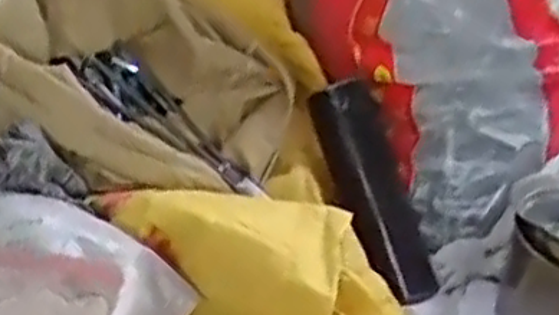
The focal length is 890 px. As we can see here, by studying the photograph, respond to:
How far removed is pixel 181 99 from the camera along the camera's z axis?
0.83 metres

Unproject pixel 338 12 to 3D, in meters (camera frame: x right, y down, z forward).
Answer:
(0.057, -0.141, 0.896)

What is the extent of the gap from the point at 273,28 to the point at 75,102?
302mm

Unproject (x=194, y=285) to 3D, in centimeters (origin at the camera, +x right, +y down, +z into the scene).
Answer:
(-6.2, 9.4, 65.1)

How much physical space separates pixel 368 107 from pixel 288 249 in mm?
328

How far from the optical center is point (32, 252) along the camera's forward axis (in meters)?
0.61

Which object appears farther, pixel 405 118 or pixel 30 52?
pixel 405 118

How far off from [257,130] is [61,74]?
0.18 m

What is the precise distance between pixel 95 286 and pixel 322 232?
0.518 feet

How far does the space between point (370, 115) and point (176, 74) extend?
20.6cm

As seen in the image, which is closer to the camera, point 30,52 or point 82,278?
point 82,278

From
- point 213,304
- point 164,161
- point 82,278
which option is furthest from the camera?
point 164,161

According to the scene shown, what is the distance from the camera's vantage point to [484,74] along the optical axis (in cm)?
86.9

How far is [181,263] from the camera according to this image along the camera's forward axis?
65.4cm

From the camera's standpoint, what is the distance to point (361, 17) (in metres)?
0.86

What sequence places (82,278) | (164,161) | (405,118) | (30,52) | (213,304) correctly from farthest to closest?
(405,118), (30,52), (164,161), (213,304), (82,278)

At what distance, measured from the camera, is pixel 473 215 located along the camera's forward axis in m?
0.94

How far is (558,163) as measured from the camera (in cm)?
87.3

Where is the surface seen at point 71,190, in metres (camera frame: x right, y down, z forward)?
(-0.167, 0.026, 0.707)

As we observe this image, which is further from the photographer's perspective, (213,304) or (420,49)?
(420,49)

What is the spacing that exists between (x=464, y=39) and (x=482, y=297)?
248mm

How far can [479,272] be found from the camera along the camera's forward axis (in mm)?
934

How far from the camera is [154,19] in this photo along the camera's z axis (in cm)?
83.2
